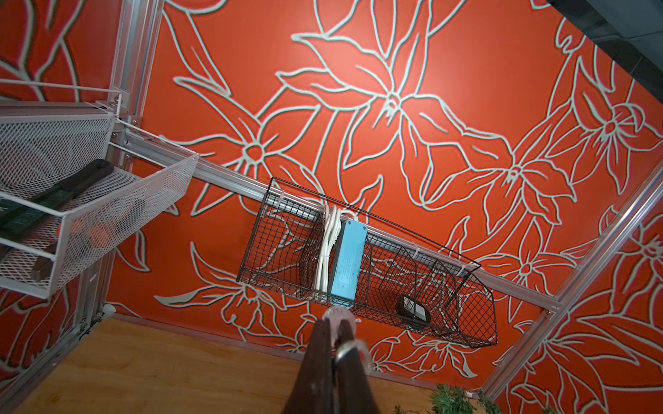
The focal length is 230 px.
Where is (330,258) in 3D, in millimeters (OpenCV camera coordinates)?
(-10, 119, 506)

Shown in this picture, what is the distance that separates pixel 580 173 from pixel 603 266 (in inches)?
11.60

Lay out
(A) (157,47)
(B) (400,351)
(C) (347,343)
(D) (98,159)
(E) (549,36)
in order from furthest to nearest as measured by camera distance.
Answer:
(B) (400,351) → (E) (549,36) → (A) (157,47) → (D) (98,159) → (C) (347,343)

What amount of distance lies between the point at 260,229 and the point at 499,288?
676 mm

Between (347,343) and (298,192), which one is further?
(298,192)

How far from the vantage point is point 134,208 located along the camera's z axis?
0.930ft

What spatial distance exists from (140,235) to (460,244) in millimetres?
748

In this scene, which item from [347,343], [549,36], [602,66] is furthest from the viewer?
[602,66]

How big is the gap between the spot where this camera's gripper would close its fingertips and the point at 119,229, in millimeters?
307

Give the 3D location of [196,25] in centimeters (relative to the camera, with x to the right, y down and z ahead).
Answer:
(-22.8, -26.8, 37.9)

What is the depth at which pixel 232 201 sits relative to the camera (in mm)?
486

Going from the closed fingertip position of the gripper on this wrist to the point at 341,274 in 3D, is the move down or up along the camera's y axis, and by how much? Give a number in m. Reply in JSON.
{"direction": "down", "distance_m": 0.083}

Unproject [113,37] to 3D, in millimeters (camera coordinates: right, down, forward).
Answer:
(-326, -223, 340)

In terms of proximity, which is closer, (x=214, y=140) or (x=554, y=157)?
(x=214, y=140)

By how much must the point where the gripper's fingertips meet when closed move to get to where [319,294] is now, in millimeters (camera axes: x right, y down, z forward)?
(-29, 109, 326)

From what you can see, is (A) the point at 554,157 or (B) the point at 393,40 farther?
(A) the point at 554,157

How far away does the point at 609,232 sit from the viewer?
662mm

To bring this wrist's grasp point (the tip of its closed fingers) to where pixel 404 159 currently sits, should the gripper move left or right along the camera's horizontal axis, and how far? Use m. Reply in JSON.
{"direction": "right", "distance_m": 0.155}

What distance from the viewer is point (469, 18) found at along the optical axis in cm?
44.1

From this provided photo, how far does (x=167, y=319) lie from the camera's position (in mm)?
555

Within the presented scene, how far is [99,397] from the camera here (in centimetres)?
40.7

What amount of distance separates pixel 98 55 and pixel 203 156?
7.21 inches

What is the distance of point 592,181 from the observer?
1.990 ft

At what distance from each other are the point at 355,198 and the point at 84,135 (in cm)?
45.5

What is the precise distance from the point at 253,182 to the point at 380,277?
0.387 meters

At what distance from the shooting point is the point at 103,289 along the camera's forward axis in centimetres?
49.7

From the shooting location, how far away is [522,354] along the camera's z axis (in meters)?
0.767
